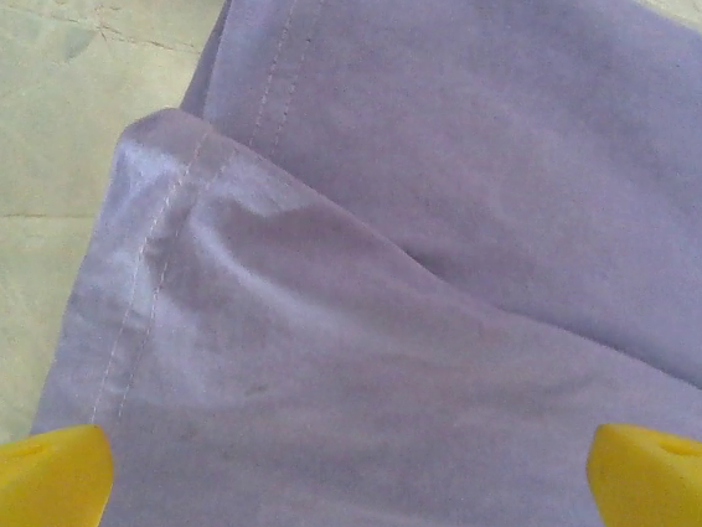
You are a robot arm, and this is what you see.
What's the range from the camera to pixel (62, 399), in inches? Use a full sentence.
The distance between the lens and pixel (62, 399) is 5 in.
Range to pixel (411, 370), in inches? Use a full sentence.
The camera sees pixel (411, 370) at a depth of 6 in.
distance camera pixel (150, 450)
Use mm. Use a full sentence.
Relative to the camera, pixel (150, 450) sits at a depth of 138 mm.
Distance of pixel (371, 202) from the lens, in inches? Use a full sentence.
Relative to the camera, pixel (371, 202) sits at a depth of 6 in.
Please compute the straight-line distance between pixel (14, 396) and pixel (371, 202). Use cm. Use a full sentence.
The distance from pixel (14, 396) to pixel (371, 202) is 12 cm.
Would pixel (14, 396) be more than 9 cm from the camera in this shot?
yes
